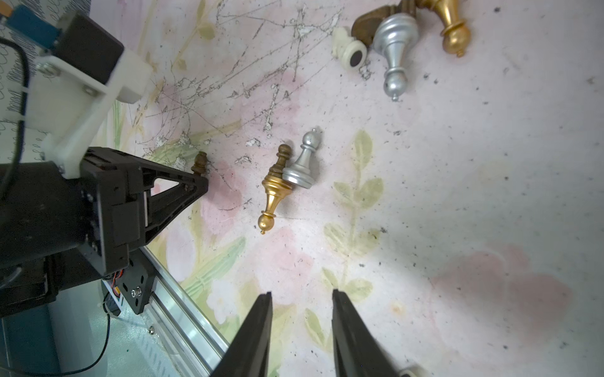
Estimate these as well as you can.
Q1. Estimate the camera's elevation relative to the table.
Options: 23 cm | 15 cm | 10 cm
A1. 15 cm

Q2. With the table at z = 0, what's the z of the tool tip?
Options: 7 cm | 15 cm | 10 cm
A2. 7 cm

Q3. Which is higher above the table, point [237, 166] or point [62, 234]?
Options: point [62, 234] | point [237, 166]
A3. point [62, 234]

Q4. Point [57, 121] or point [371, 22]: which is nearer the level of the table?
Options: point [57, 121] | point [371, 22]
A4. point [371, 22]

